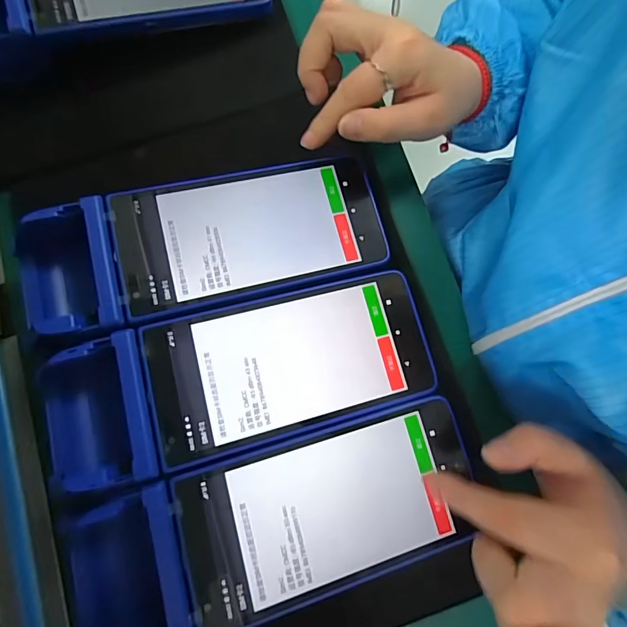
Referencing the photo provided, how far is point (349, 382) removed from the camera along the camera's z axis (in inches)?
10.33

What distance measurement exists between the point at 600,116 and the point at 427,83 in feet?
0.314

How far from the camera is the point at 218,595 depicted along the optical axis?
0.762ft

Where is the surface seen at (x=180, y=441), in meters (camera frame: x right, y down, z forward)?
(-0.071, 0.067, 0.243)

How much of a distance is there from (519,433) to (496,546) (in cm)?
5.4

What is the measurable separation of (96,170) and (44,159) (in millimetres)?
32

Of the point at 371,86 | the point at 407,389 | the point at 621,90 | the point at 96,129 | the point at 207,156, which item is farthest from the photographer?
the point at 207,156

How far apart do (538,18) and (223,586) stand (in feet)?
1.326

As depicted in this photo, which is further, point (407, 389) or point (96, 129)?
point (96, 129)

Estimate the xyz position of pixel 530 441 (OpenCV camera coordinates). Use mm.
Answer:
(109, 64, 220)

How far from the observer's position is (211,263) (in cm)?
26.5

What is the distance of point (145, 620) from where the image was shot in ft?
0.755

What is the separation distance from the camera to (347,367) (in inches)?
10.39

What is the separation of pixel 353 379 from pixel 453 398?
64mm

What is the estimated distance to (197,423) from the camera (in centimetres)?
24.6

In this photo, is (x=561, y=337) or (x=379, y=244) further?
(x=379, y=244)

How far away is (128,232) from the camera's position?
26.1cm

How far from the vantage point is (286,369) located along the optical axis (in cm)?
26.0

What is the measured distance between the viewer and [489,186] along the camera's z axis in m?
0.366

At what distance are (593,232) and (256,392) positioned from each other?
0.195 metres

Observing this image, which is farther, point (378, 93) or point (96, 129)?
point (96, 129)

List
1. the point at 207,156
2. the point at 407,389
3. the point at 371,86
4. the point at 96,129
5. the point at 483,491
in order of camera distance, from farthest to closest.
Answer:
the point at 207,156 > the point at 96,129 > the point at 407,389 > the point at 371,86 > the point at 483,491

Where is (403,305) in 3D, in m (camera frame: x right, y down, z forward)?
(0.057, -0.005, 0.273)
